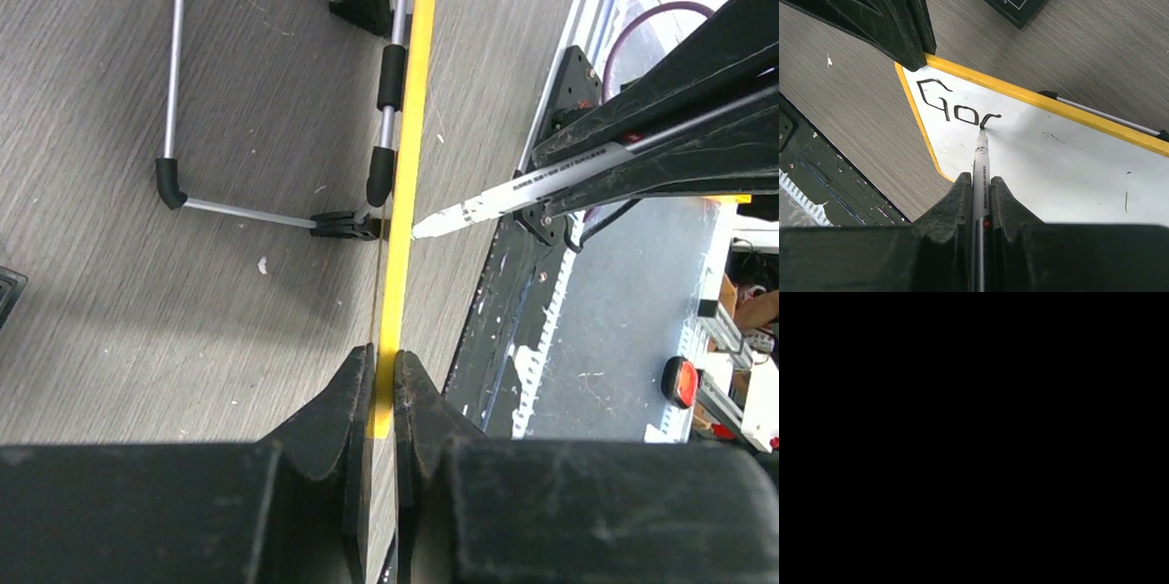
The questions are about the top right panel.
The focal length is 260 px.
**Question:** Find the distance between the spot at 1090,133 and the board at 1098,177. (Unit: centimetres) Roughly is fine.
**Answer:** Roughly 5 centimetres in a straight line.

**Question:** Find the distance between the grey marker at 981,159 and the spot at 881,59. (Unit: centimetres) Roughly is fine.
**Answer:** Roughly 29 centimetres in a straight line.

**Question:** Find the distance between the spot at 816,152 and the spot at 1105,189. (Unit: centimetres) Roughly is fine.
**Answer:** Roughly 43 centimetres in a straight line.

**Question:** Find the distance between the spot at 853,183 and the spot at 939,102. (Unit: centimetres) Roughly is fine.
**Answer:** Roughly 30 centimetres in a straight line.

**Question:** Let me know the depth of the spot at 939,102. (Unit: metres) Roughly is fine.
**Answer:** The depth is 0.19 metres.

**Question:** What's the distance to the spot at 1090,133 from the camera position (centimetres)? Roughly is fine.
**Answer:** The depth is 14 centimetres.

